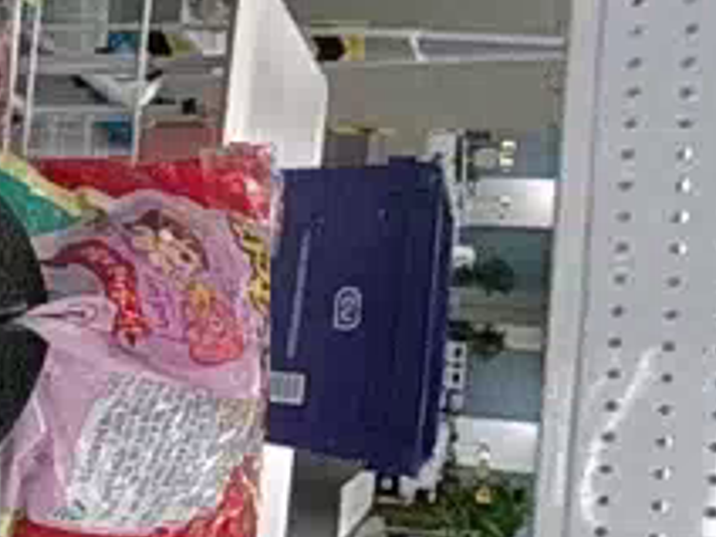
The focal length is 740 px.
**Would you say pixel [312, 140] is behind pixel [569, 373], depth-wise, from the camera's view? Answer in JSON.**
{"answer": true}

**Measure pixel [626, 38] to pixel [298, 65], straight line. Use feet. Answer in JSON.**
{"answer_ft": 3.9}

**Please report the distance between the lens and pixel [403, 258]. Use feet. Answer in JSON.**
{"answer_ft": 4.1}

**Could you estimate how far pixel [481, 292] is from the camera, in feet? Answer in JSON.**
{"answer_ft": 29.0}

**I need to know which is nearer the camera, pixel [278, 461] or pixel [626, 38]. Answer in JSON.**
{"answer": "pixel [626, 38]"}

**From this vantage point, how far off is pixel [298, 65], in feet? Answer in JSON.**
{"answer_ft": 5.0}

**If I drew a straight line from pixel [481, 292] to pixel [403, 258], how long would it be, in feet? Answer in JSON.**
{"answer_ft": 25.3}

